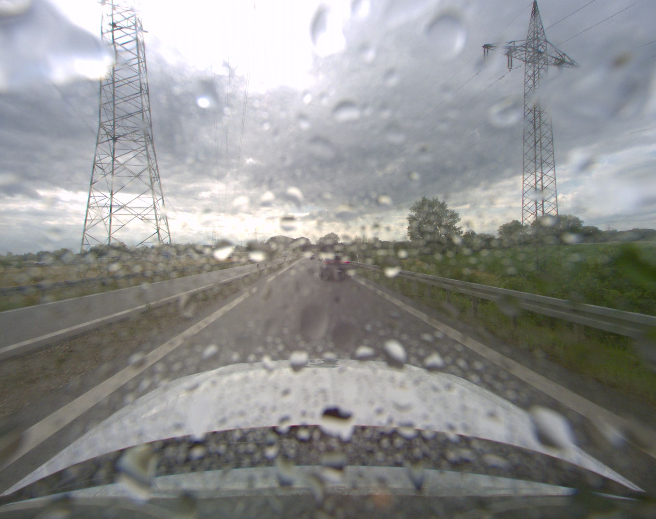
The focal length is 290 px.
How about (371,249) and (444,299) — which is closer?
(444,299)

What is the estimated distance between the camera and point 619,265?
6.82m

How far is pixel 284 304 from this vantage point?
336 inches

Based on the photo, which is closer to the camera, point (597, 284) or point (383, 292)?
point (597, 284)

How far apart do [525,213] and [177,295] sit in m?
36.1

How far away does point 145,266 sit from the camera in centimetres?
3671

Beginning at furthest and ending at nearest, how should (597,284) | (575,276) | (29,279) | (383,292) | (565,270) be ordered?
(29,279), (383,292), (575,276), (565,270), (597,284)

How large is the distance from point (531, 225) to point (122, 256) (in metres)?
49.0

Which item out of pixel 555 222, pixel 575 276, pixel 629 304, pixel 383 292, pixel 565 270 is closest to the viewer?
pixel 629 304

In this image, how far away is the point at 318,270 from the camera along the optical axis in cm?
1525

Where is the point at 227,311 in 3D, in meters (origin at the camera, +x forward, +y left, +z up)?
(7.60, 2.73, -1.37)

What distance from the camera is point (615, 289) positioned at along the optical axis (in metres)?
6.87

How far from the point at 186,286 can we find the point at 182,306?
24.1 feet

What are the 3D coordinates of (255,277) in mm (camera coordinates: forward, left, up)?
(19616, 5157, -1252)

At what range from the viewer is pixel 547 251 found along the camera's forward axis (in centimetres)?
3120

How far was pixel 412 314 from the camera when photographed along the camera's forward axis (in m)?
7.21

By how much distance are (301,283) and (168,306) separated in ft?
21.8

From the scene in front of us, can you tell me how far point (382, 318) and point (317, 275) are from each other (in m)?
8.60

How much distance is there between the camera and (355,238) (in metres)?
39.2

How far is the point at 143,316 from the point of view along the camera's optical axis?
7.44 metres

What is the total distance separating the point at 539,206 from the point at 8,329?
42.4 metres

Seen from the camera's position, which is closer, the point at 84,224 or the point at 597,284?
the point at 597,284

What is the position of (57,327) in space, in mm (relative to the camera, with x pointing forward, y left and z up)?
(6102, 6093, -1517)
